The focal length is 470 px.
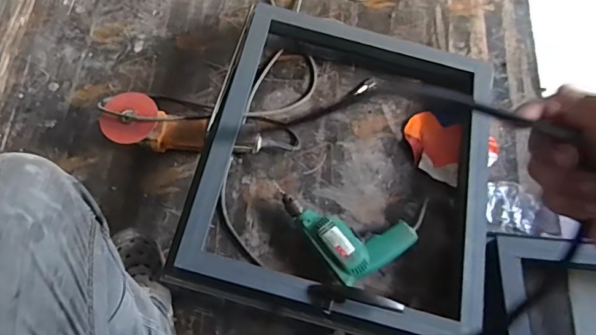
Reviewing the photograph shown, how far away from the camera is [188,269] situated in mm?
699

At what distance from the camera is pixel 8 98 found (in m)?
0.92

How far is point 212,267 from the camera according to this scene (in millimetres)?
713

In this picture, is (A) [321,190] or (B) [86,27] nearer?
(A) [321,190]

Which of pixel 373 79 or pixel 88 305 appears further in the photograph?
pixel 373 79

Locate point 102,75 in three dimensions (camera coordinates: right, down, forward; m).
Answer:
(-0.419, -0.198, 0.957)

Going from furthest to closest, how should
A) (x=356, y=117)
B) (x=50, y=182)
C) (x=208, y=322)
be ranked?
1. (x=356, y=117)
2. (x=208, y=322)
3. (x=50, y=182)

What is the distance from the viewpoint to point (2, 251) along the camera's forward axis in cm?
35.5

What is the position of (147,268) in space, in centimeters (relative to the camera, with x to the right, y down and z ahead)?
(-24.9, 16.7, 75.0)

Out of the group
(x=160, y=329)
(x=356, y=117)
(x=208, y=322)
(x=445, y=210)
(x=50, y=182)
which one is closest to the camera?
(x=50, y=182)

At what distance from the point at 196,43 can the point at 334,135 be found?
1.201 feet

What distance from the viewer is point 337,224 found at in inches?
32.33

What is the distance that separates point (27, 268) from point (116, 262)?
5.83 inches

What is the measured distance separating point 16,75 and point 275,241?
0.66 m

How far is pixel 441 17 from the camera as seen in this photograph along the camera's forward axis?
1.08 meters

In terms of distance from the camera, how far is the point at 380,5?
1.08 metres

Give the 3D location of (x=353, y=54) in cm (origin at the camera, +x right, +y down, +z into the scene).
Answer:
(11.3, -23.4, 98.5)

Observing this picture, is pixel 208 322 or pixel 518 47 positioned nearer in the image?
pixel 208 322

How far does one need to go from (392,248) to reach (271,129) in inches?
12.41

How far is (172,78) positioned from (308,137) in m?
0.32

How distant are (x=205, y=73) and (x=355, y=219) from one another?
1.439ft

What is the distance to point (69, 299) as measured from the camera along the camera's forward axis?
0.39 m

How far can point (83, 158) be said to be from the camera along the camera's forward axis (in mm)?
878
